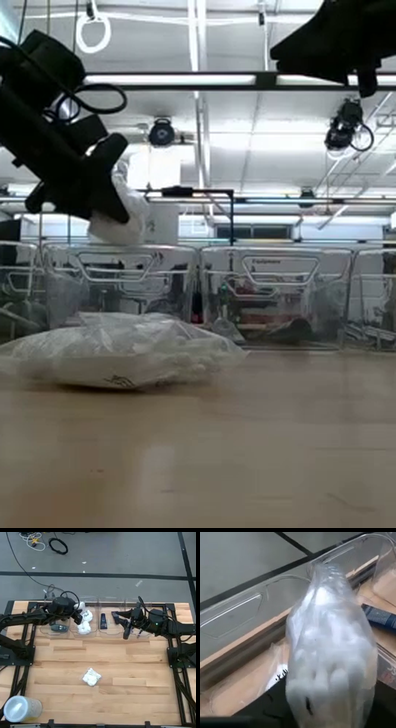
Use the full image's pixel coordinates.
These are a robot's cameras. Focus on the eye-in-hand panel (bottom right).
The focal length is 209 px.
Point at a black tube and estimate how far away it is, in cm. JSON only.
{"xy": [391, 621], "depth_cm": 32.4}
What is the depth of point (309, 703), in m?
0.064
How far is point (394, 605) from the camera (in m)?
0.381
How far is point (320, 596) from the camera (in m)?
0.088
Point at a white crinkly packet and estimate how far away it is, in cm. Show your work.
Position in the image: (329, 652)
Edges: (289, 658), (377, 659)
Apparent size = √((377 - 289)² + (659 - 658)²) = 88 px
Physical size ≈ 3.0 cm
Distance = focal length · physical size / apparent size = 209 · 3.0 / 88 = 7.1 cm
